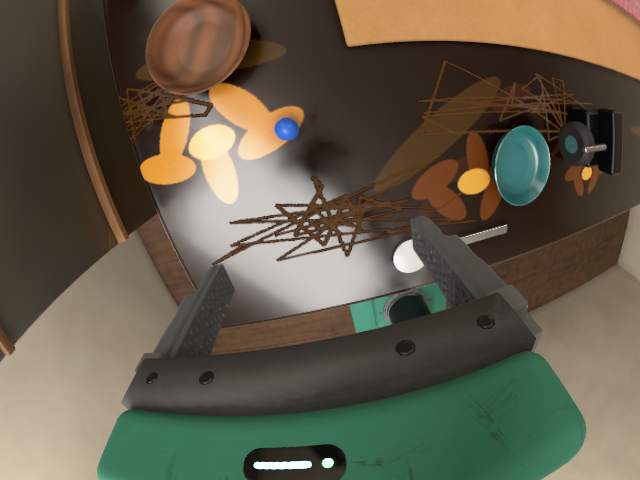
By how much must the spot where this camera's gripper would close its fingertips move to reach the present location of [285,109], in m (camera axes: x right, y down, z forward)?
(-0.037, -0.155, 0.121)

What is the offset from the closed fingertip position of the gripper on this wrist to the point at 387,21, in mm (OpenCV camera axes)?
(76, -252, 70)

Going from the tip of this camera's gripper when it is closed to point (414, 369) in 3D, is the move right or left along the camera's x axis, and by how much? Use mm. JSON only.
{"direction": "right", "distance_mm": 21}

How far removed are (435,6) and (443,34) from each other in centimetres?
3.8

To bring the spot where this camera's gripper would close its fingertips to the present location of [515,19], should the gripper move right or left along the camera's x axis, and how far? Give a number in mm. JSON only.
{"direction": "right", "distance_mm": 263}

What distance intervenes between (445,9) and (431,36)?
0.156ft

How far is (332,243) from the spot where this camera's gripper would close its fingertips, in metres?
0.195

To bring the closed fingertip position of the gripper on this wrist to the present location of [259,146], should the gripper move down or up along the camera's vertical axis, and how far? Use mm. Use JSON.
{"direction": "up", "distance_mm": 117}

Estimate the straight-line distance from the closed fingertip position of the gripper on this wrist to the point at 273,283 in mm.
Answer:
234

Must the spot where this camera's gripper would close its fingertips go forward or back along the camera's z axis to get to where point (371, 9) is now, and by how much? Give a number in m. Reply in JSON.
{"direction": "forward", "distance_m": 0.064}

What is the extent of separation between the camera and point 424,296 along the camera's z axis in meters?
1.012

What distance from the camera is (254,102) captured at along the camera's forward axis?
0.881 feet

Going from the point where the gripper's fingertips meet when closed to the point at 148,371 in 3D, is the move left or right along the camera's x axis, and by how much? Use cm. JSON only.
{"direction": "left", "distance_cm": 5.1}

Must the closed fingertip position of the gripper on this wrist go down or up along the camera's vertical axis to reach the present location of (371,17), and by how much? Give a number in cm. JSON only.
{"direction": "up", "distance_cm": 25.4}

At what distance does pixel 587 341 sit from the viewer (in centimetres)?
101.5

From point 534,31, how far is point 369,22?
9.88 inches

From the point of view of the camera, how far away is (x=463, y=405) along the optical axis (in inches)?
1.48

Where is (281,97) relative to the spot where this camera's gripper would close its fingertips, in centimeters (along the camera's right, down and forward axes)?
(-4.1, -16.8, 11.5)

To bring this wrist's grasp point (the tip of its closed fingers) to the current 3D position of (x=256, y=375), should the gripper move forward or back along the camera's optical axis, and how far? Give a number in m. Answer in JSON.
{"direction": "back", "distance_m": 0.094}

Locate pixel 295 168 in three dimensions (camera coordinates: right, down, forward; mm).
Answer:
(-28, -83, 304)
